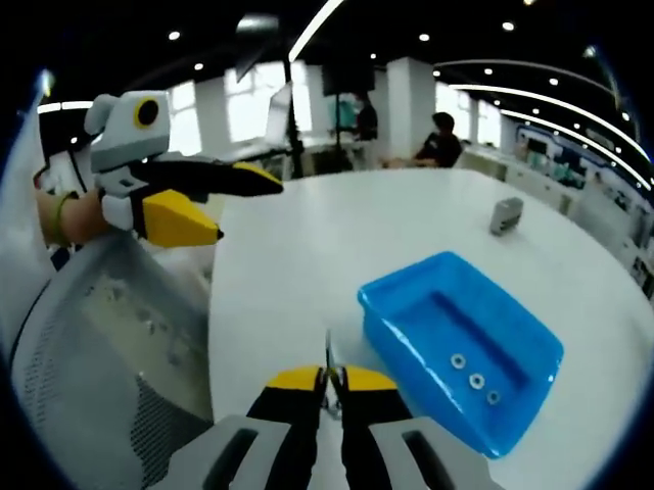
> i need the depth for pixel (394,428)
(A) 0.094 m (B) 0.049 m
B
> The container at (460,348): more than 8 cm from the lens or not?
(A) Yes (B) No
A
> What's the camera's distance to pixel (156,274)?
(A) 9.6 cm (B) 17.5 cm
B
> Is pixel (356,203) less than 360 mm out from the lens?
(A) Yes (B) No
B
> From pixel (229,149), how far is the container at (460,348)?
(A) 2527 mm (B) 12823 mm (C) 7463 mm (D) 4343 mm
D
